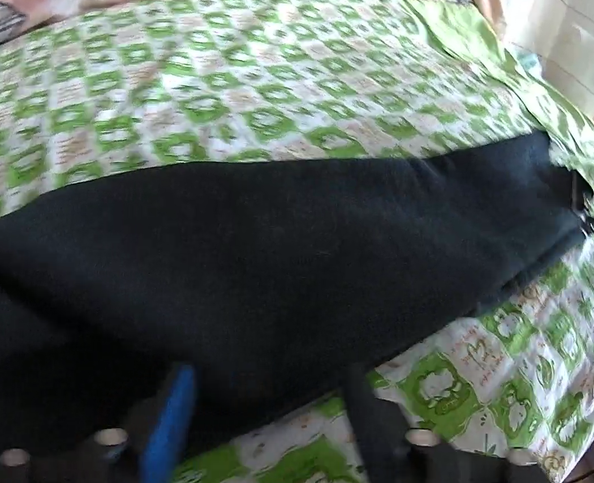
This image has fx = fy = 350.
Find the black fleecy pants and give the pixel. (217, 261)
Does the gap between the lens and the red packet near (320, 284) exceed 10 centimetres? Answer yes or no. red packet not visible
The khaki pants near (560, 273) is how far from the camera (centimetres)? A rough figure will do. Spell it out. not found
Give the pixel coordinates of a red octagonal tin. not visible
